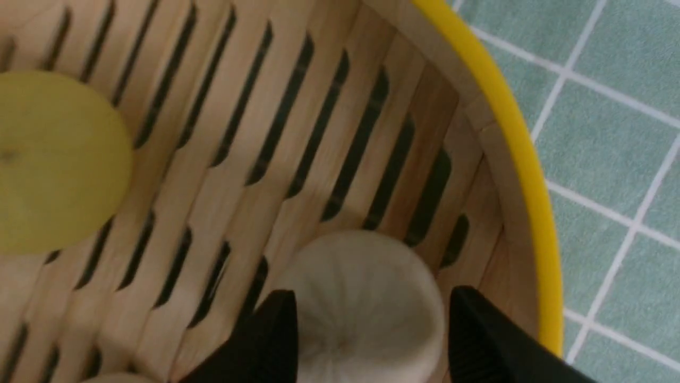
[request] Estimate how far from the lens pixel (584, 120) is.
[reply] 18.0 centimeters
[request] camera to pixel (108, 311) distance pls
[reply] 17.0 centimeters
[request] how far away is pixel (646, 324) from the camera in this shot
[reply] 17.7 centimeters
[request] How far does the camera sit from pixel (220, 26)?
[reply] 16.8 centimeters
